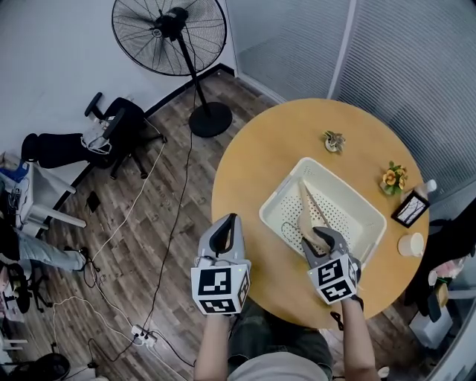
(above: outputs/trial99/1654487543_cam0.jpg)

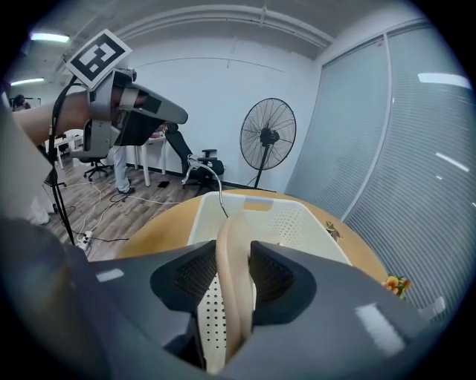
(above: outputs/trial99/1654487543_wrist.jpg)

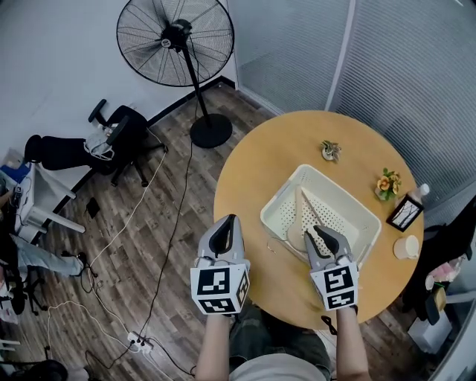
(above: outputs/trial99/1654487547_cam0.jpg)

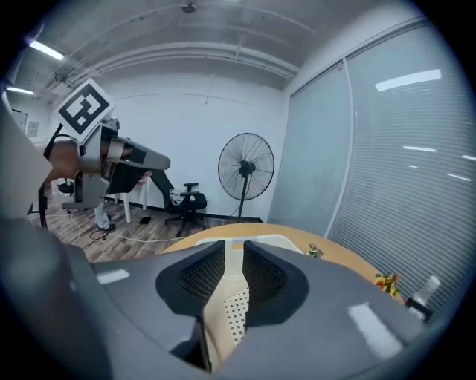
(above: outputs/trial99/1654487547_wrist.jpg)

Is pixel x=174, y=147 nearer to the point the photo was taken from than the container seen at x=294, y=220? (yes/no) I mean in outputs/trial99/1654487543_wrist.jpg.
No.

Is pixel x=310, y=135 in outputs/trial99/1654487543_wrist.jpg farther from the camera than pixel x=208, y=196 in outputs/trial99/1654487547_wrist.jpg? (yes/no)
No.

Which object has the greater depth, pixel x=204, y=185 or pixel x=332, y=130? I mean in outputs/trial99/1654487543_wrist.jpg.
pixel x=204, y=185

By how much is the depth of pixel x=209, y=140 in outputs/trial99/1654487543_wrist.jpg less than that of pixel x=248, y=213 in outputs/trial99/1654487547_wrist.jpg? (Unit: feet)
1.0

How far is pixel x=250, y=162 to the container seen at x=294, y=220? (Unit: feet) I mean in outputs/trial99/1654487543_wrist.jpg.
3.5

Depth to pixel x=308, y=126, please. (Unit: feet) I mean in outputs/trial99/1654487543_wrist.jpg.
4.2

